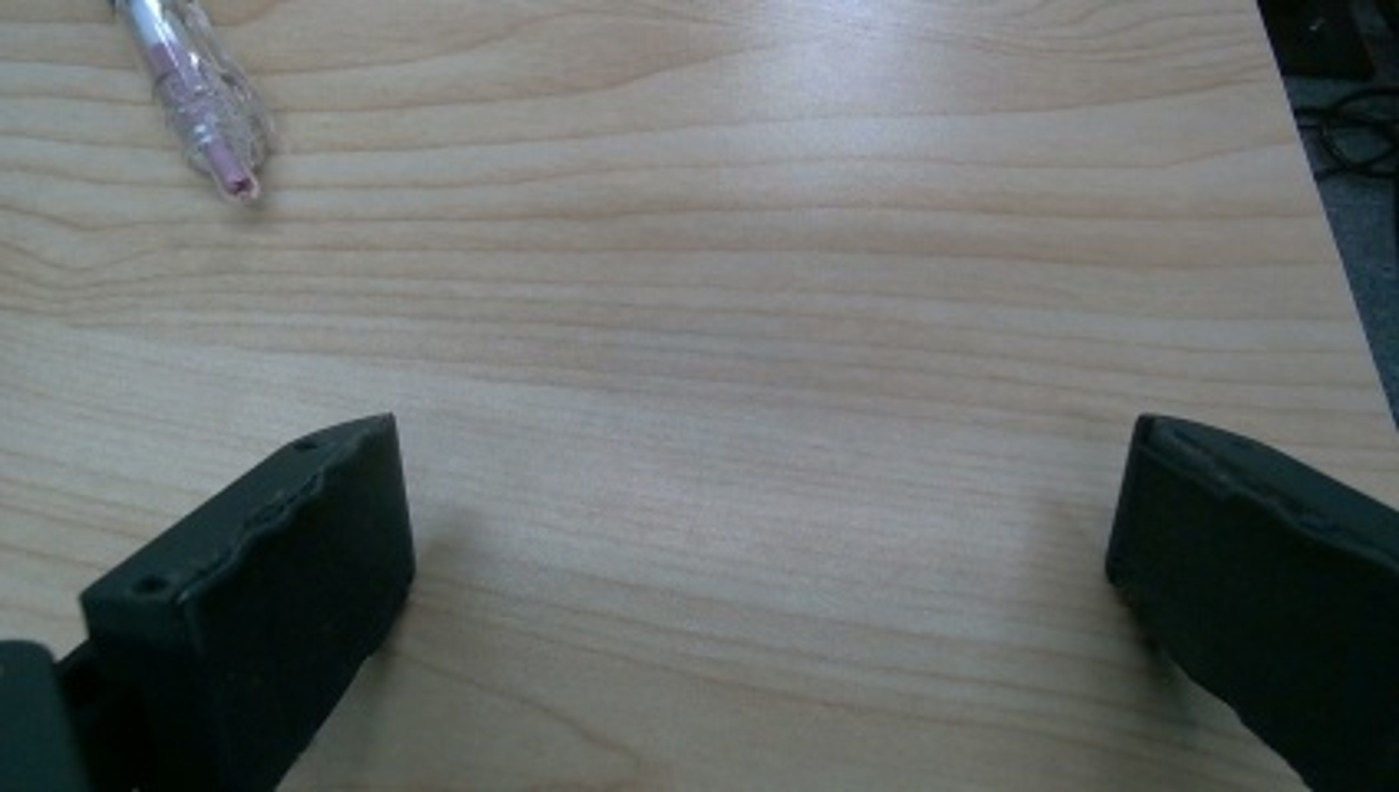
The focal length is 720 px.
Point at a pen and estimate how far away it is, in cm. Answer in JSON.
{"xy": [216, 113], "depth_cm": 12.4}
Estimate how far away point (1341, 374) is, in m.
0.11
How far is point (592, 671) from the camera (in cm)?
9.1
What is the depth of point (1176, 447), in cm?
7.5
